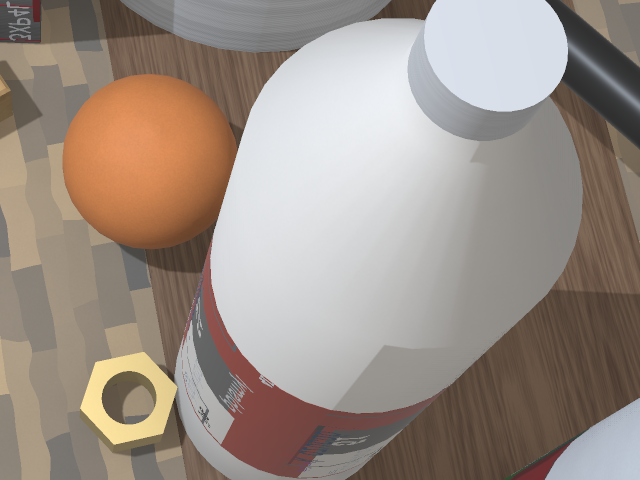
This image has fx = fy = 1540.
Operator: The nut at x=138, y=374 and the bottle at x=378, y=235: which of them is farther from the lens? Answer in a sentence.
Robot: Depth comparison of the nut at x=138, y=374 and the bottle at x=378, y=235: the farther is the nut.
Operator: Pick the nearer of the ball at x=149, y=161 and the point at x=398, y=329. Answer in a sentence.
Robot: Of the ball at x=149, y=161 and the point at x=398, y=329, nearest the camera position is the point at x=398, y=329.
Operator: Which one is less deep in the scene, the point at x=383, y=360 or the point at x=329, y=422? Answer in a sentence.
Robot: Between the point at x=383, y=360 and the point at x=329, y=422, the one that comes first in depth is the point at x=383, y=360.
Operator: Range to the point at x=317, y=452? Roughly is fine. Answer in a sentence.
Robot: The depth of the point at x=317, y=452 is 50 cm.
Operator: Relative to the camera, is the point at x=167, y=24 nearer than the point at x=275, y=220?
Robot: nope
